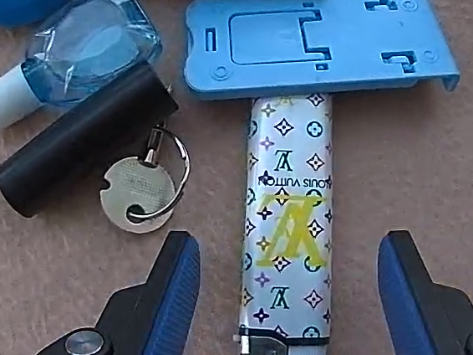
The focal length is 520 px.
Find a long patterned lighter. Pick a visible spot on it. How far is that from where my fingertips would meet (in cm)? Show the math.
Where the fingertips would meet: at (288, 246), depth ≈ 13.1 cm
Long patterned lighter: at (287, 217), depth ≈ 12.7 cm
Forward = object depth - fingertip depth = 12.7 - 13.1 = -0.4 cm
Right of the fingertips ≈ 0.0 cm
Down from the fingertips ≈ -0.8 cm
Distance = sqrt(forward^2 + right^2 + down^2) = sqrt((-0.4)^2 + 0.0^2 + (-0.8)^2) = 0.9 cm
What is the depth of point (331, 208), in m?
0.132
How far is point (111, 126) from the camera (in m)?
0.124
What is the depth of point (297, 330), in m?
0.118
